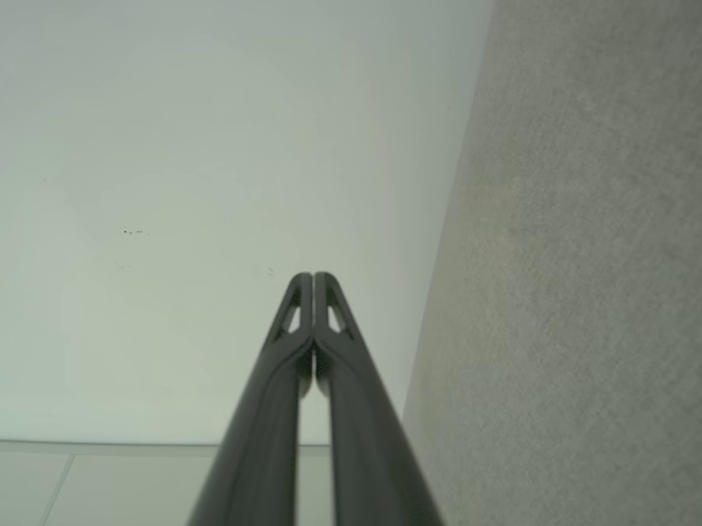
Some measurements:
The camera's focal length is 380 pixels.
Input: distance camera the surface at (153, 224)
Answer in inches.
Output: 24.2
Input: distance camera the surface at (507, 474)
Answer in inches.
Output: 10.3
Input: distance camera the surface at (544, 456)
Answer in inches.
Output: 8.8
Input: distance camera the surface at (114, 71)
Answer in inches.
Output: 19.6
